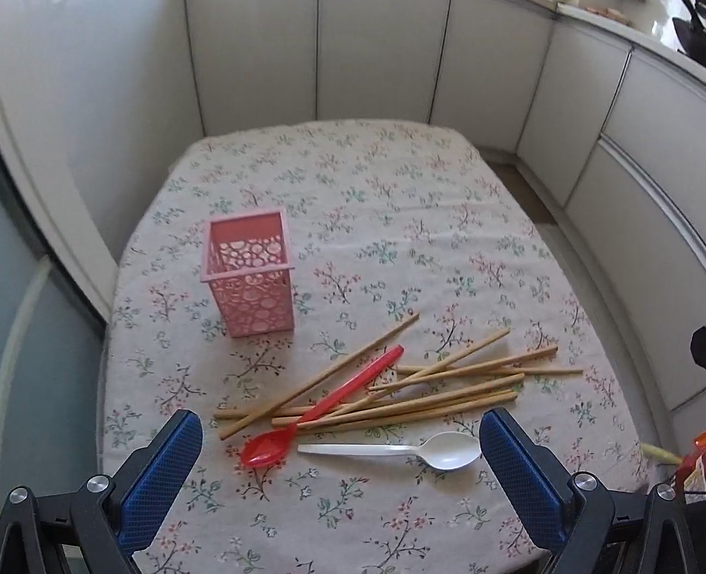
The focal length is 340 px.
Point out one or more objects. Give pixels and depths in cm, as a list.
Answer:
- crossed chopsticks (395, 393): 31.0 cm

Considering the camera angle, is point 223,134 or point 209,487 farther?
point 223,134

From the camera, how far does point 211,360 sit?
312 mm

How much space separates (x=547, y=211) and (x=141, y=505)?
137.2 centimetres

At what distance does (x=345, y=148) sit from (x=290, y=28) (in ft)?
1.992

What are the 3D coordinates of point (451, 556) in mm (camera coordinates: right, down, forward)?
(88, 228, 210)

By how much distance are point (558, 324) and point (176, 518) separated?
478mm

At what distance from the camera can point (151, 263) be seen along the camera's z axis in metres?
0.379

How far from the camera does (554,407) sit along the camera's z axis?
30.7 cm

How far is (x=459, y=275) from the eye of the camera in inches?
16.28

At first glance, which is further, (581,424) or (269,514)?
(581,424)

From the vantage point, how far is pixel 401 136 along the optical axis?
0.639 meters

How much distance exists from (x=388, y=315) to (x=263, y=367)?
0.476 feet

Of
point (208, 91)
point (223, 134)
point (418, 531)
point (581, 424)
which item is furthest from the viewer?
point (223, 134)

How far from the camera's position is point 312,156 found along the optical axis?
56.9 cm

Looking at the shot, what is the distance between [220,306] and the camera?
0.941 ft

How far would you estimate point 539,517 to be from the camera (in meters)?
0.061

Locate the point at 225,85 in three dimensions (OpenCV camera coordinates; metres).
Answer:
(-0.413, -0.684, 0.917)
